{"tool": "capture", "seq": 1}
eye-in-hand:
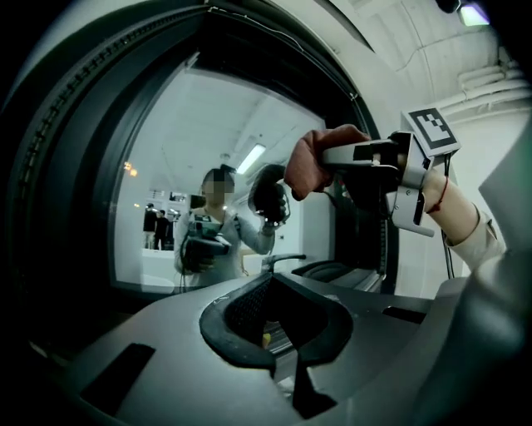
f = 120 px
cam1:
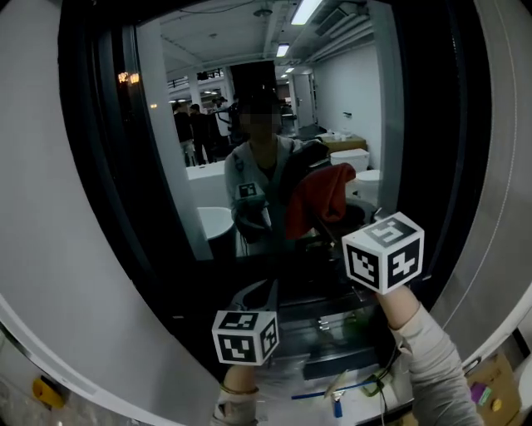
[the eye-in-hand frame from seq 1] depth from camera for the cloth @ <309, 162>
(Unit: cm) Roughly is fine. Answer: 16 centimetres.
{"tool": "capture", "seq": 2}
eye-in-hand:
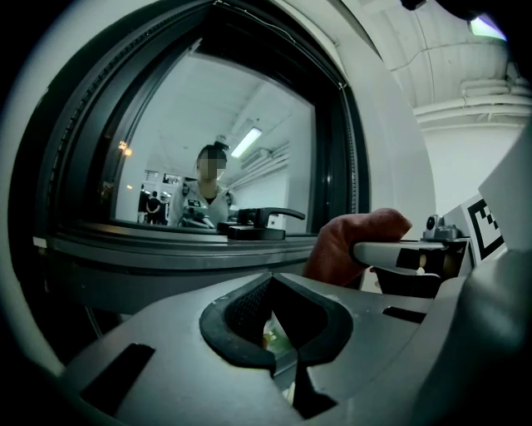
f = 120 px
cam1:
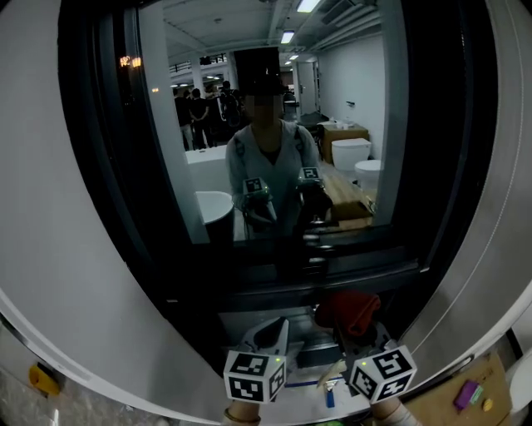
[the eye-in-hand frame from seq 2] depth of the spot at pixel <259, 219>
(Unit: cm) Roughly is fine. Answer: 24 centimetres.
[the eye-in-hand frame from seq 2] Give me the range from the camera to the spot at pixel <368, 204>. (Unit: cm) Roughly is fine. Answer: 38 centimetres.
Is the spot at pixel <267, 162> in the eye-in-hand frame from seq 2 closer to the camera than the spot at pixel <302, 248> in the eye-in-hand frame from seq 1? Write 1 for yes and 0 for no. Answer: 0
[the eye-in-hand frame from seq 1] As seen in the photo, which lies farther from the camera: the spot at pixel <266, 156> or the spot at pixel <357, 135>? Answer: The spot at pixel <266, 156>.
